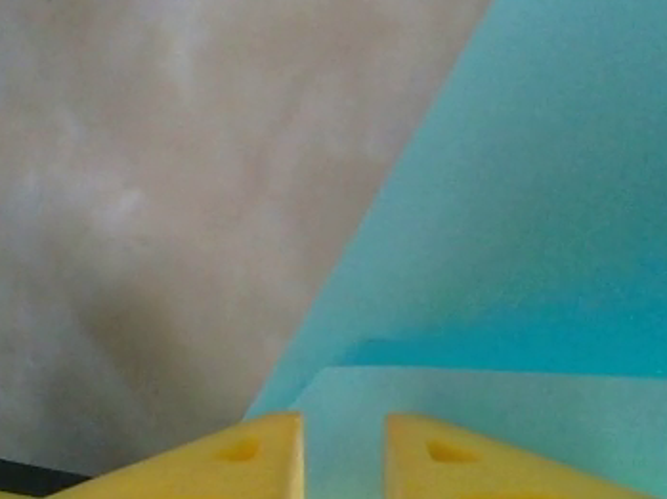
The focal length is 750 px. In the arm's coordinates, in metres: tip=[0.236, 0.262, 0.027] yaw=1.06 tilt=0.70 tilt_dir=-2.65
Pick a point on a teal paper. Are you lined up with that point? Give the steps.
Teal paper: pixel (662, 176)
Spot straight below the gripper: (393, 419)
Offset right in the image ≈ 0.033 m
Offset up in the image ≈ 0.036 m
Image right, in the arm's axes = (cos(yaw), sin(yaw)) = (cos(1.06), sin(1.06)) = (0.489, 0.872)
Image up, in the arm's axes = (-sin(yaw), cos(yaw)) = (-0.872, 0.489)
Move = offset right * image right + offset up * image up = 0.033 * (0.489, 0.872) + 0.036 * (-0.872, 0.489) = (-0.015, 0.046) m
Target = tip + move = (0.236, 0.262) + (-0.015, 0.046) = (0.221, 0.308) m
Distance to move = sqrt((-0.015)^2 + 0.046^2) = 0.048 m
Lined up (within 0.02 m)? 0.048 >= 0.02, so no
